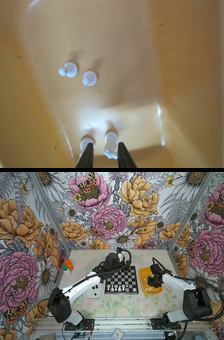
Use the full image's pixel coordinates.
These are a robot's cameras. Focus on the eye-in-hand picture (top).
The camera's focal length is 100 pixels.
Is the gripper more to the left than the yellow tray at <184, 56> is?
yes

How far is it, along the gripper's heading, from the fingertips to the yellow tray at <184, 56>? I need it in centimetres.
Something like 1.7 centimetres.

